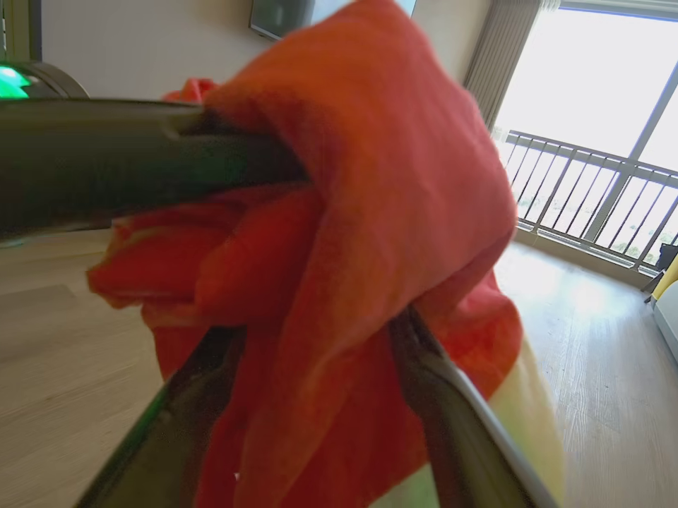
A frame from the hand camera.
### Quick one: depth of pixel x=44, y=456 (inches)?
20.8 inches

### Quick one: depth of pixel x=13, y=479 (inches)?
19.2 inches

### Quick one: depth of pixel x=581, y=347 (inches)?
60.2 inches

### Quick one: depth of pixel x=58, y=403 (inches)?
24.5 inches

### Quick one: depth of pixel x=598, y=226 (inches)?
124.2 inches

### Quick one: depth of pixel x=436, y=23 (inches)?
103.6 inches

